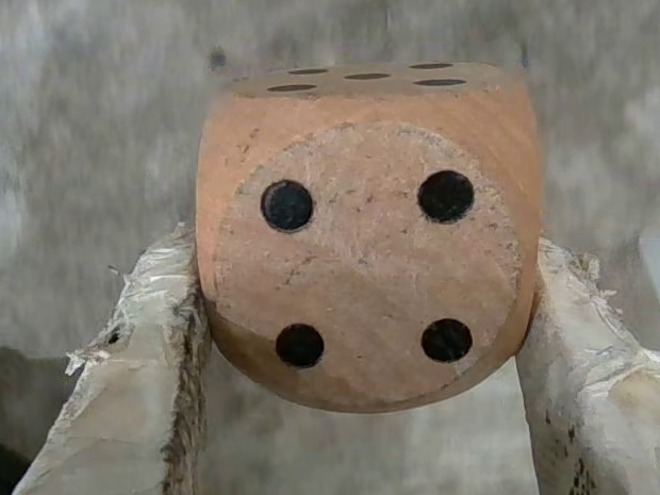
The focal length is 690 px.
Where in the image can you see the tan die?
(367, 236)

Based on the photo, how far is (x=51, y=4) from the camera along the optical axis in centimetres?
50.8

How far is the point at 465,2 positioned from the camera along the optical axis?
1.642 ft

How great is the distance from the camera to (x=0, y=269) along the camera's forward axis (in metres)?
0.531

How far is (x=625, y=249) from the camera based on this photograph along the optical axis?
517 millimetres

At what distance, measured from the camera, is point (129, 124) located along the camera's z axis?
20.30 inches

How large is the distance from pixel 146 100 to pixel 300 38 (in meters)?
0.123

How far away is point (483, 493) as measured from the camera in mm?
540

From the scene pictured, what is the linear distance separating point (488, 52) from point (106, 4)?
0.279 meters

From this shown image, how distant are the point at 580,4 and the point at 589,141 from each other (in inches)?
3.73

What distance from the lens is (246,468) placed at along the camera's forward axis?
0.543 metres

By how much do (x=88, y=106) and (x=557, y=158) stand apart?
1.145 feet

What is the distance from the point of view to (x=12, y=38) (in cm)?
51.1

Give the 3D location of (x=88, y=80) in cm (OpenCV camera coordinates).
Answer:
(-18.0, -12.4, 51.3)

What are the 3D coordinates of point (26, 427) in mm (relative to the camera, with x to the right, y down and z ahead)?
(-250, 148, 545)
